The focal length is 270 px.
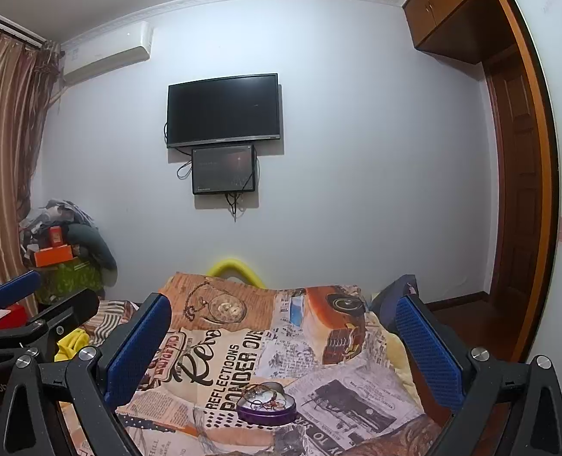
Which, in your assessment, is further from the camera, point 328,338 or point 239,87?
point 239,87

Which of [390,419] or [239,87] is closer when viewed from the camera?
[390,419]

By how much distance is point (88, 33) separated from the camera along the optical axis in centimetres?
138.9

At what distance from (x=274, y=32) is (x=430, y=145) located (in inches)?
53.56

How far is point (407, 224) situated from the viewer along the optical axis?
1.689 m

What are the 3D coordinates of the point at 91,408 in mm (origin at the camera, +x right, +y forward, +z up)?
(-50, 45, -49)

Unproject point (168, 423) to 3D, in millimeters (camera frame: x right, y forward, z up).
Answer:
(-180, 315, -316)

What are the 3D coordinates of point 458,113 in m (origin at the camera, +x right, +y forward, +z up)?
(1.366, 1.575, 0.874)

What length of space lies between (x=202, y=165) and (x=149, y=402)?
1.393 m

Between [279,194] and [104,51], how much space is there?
1.758 meters

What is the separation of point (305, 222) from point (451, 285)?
130.3 cm

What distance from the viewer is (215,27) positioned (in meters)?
1.475

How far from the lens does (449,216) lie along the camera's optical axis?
1.687 metres

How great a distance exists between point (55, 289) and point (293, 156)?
5.937 ft

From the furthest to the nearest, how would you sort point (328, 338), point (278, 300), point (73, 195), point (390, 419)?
point (73, 195) > point (278, 300) > point (328, 338) > point (390, 419)

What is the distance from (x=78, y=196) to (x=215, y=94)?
1311mm

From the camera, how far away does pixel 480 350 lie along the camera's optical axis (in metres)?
0.063

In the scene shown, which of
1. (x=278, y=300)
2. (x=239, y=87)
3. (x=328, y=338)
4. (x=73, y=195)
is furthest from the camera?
(x=73, y=195)

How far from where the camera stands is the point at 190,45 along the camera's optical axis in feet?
4.895

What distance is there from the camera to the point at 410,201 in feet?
5.469

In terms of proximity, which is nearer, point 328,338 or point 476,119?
point 328,338

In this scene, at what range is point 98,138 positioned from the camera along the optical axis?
156.9cm

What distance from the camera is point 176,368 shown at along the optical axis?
48.7 cm
